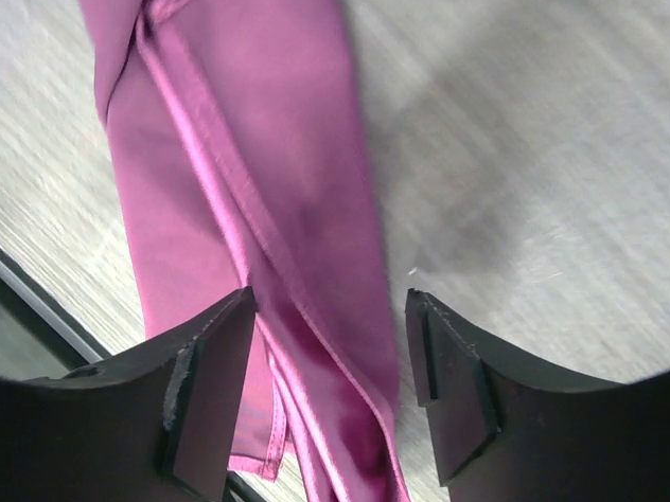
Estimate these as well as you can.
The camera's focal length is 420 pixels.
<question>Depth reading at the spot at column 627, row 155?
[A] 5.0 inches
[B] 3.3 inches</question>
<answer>A</answer>
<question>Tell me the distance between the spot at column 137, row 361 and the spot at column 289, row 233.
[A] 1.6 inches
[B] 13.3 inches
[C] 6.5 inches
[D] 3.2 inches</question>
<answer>D</answer>
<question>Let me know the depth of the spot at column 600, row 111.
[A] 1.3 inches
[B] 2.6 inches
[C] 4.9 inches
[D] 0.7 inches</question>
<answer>C</answer>
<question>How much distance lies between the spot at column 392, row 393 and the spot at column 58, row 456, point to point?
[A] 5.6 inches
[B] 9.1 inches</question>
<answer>A</answer>
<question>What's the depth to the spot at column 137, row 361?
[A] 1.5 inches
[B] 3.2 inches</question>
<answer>B</answer>
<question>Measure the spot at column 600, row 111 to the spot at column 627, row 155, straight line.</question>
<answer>0.6 inches</answer>
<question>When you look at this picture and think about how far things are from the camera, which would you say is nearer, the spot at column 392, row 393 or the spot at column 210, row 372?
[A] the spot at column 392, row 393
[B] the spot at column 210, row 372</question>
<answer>B</answer>
